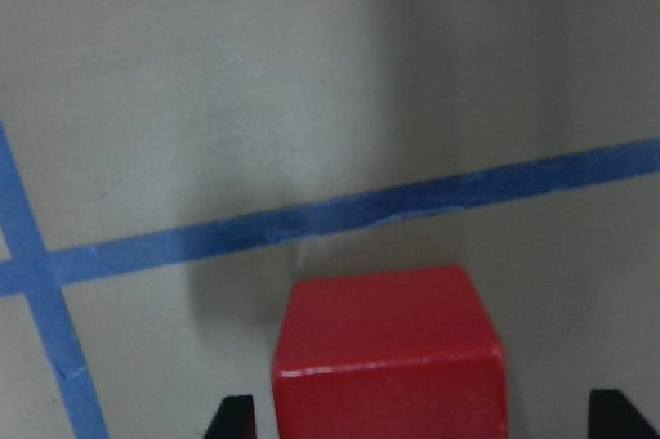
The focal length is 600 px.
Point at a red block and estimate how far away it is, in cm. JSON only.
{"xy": [389, 381], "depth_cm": 12.2}
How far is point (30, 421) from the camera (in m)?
0.174
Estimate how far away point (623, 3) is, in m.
0.153
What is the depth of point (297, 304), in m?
0.151
